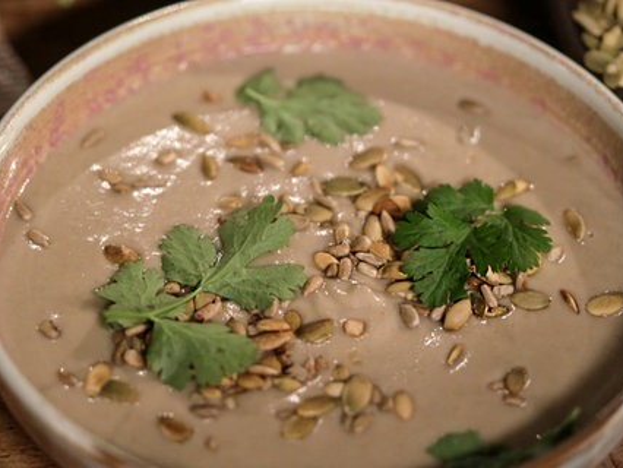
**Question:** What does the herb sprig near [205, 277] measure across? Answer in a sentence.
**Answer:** That'd be about 48 millimetres.

